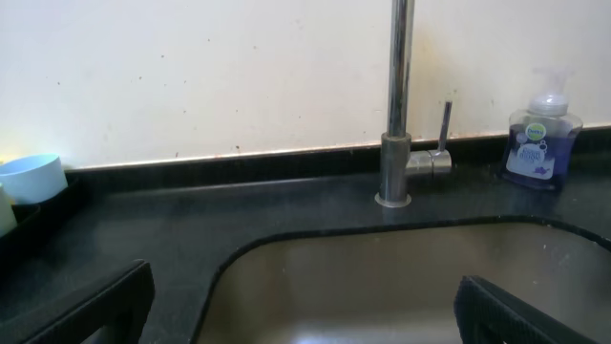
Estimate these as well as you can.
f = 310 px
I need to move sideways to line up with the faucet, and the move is 121 millimeters to the right.
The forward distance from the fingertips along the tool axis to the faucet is 290 millimeters.
